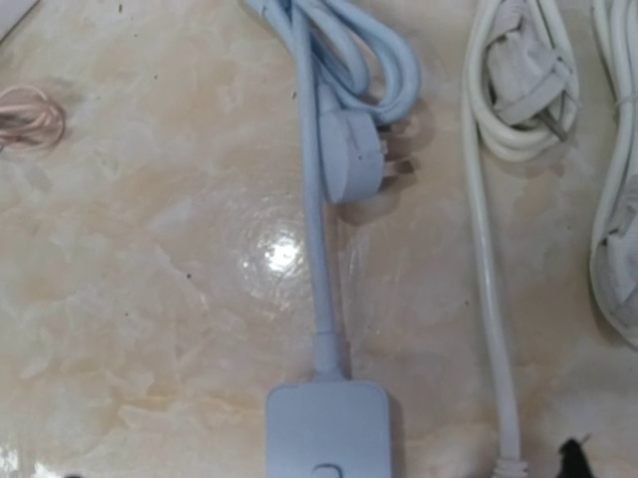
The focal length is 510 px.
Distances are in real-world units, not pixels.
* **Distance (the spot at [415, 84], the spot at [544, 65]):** 4.9 cm.
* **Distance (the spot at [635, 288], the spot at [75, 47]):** 28.9 cm.
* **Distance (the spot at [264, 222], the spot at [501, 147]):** 10.5 cm.
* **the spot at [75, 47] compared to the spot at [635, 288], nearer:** The spot at [635, 288].
